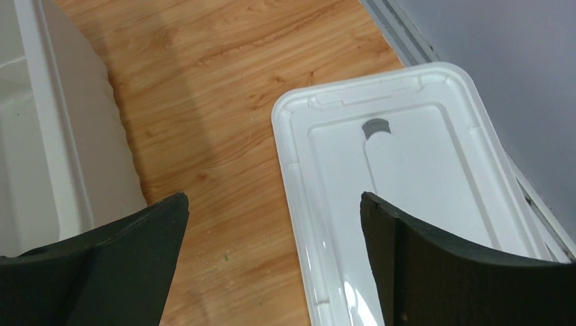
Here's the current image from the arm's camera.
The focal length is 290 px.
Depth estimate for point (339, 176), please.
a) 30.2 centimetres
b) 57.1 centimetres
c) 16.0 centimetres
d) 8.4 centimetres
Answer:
a
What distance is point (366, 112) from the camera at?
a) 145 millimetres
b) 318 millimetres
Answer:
b
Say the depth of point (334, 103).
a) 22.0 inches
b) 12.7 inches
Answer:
b
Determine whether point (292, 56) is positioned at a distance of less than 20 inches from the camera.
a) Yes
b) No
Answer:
a
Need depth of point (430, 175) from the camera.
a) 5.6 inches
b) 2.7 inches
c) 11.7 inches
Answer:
c
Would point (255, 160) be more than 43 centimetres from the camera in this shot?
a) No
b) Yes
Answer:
a
